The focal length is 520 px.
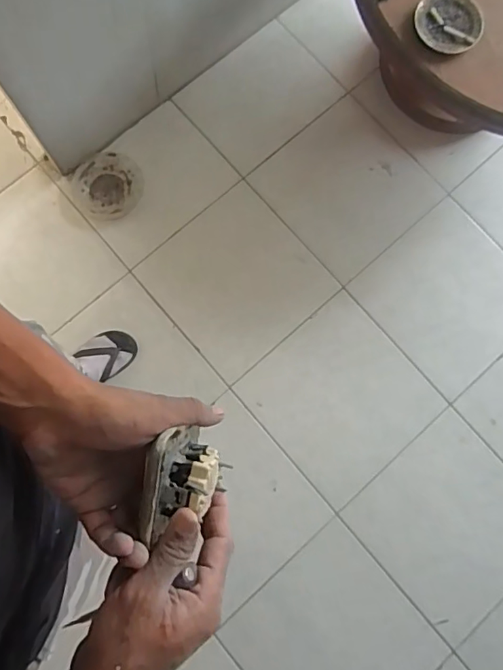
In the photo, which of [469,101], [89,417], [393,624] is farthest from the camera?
[393,624]

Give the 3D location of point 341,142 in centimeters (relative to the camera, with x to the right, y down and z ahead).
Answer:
(24.2, -55.0, 142.7)

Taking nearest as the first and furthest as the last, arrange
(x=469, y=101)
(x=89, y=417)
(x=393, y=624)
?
(x=89, y=417), (x=469, y=101), (x=393, y=624)

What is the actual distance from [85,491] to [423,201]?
4.335 ft

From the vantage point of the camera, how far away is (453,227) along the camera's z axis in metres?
1.442

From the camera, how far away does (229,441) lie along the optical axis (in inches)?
53.67

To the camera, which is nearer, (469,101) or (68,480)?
(68,480)

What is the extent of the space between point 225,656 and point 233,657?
0.019 meters

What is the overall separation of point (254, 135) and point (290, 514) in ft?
3.319

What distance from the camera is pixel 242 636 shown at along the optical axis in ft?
4.315

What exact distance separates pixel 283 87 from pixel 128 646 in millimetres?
1426

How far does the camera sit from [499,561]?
139.5 cm

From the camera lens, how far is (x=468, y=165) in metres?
1.446

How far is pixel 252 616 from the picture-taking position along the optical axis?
1.322 m

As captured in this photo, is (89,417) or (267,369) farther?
(267,369)

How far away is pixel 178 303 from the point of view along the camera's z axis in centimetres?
136.9

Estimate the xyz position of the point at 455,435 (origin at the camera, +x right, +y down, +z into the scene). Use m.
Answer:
(0.509, 0.241, 1.412)

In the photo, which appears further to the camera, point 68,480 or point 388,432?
point 388,432

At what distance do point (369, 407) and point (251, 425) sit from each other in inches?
12.07

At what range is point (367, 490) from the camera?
1.384m

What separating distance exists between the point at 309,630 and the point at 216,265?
0.920 metres

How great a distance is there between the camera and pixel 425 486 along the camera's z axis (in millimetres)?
1409

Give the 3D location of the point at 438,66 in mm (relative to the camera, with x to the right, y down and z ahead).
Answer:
(360, -533, 998)
